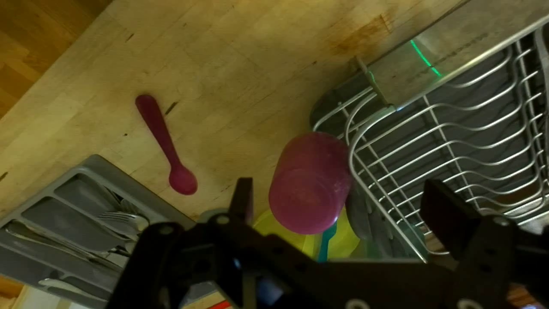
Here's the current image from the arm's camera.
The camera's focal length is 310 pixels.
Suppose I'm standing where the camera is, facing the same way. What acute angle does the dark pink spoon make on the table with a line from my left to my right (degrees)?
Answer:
79°
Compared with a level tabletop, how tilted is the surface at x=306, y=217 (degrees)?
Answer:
26°
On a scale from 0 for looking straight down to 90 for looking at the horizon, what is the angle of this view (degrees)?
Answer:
40°
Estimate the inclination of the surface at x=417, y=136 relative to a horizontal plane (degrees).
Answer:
7°
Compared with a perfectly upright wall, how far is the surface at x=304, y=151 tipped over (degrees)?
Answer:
13°
